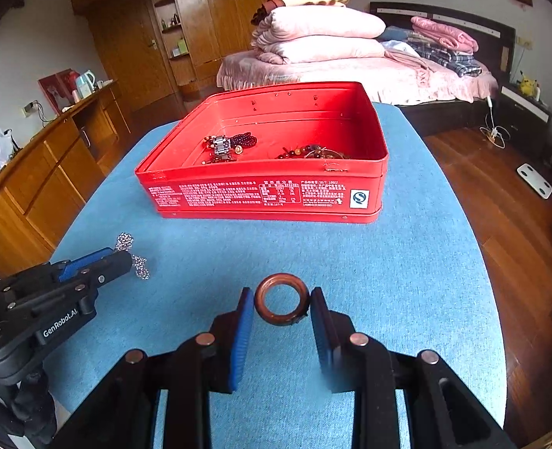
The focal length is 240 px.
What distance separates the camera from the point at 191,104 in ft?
9.084

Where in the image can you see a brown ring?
(282, 299)

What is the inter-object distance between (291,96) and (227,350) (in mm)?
367

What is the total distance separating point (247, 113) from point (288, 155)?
0.484 feet

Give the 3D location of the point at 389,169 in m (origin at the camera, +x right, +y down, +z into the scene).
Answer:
(0.133, -0.067, 0.254)

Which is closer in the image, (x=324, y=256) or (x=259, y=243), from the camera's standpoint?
(x=324, y=256)

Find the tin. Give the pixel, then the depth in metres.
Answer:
[266, 196], 0.206 metres

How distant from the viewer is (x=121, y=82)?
2.648 m

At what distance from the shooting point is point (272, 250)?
205 millimetres

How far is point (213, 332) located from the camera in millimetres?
81

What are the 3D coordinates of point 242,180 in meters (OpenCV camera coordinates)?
(-0.028, -0.037, 0.198)

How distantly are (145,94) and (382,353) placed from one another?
4.145m

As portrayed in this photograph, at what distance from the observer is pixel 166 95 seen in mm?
3099

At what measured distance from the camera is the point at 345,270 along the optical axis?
17.9cm

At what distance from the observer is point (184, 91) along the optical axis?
289.7 centimetres

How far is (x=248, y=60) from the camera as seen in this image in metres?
1.284

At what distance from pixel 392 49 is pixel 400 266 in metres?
1.517

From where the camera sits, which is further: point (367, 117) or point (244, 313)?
point (367, 117)

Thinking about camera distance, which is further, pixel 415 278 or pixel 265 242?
pixel 265 242
